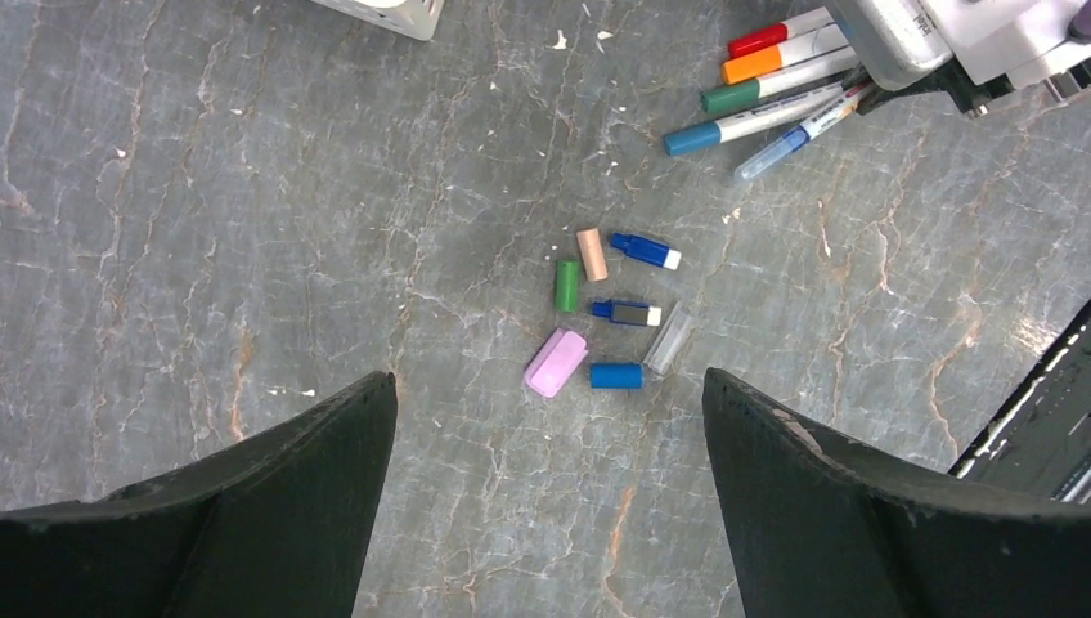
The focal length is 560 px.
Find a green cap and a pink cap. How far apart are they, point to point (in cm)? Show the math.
Green cap: pixel (724, 99), depth ~ 31.1 cm
Pink cap: pixel (555, 363), depth ~ 33.3 cm
Gap across the image ~ 17.8 cm
Depth gap = 33.3 - 31.1 = 2.2 cm
Straight-line distance = sqrt(gap across the image**2 + depth gap**2) = sqrt(17.8**2 + 2.2**2) = 17.9 cm
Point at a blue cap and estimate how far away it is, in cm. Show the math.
Location: (695, 138)
Opposite edges: (664, 147), (719, 131)
Size in pixels = sqrt((719 - 664)**2 + (147 - 131)**2) = 57 px
True size ~ 3.2 cm
Depth = focal length * true size / size in pixels = 560 * 3.2 / 57 = 31.4 cm
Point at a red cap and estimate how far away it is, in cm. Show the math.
Location: (767, 37)
Opposite edges: (728, 52), (788, 29)
Size in pixels = sqrt((788 - 728)**2 + (52 - 29)**2) = 64 px
True size ~ 3.5 cm
Depth = focal length * true size / size in pixels = 560 * 3.5 / 64 = 30.6 cm
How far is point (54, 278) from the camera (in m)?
0.353
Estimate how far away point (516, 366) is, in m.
0.352
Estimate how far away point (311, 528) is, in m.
0.096
